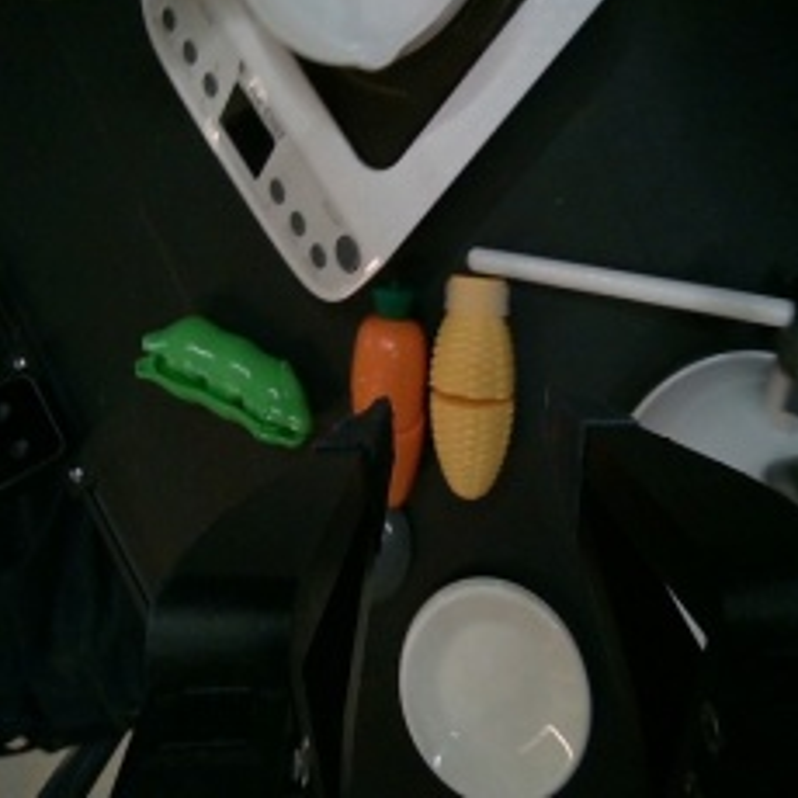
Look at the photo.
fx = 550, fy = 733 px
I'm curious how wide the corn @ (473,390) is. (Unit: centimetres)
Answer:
Best guess: 3.9 centimetres.
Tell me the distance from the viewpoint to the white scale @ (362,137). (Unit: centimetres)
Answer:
26.7 centimetres from the camera.
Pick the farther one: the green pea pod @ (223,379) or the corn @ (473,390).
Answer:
The green pea pod lies farther out.
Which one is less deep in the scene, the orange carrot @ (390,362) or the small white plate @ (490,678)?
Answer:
The orange carrot is closer.
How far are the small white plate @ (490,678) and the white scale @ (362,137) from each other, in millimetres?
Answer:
229 millimetres or so.
